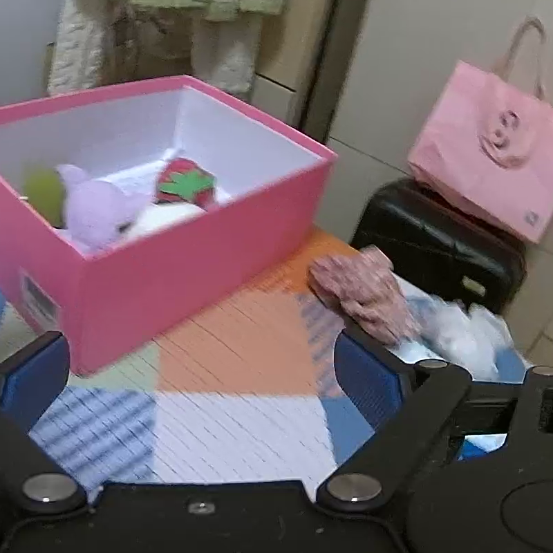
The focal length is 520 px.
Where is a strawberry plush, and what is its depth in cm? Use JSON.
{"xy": [186, 186], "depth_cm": 52.0}
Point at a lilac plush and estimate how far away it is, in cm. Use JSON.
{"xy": [98, 207], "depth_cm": 44.4}
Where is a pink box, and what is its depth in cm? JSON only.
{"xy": [181, 256], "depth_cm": 35.1}
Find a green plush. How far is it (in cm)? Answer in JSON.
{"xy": [44, 191], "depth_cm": 46.0}
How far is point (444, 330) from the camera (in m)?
0.410
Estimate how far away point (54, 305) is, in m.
0.323
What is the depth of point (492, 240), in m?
0.907
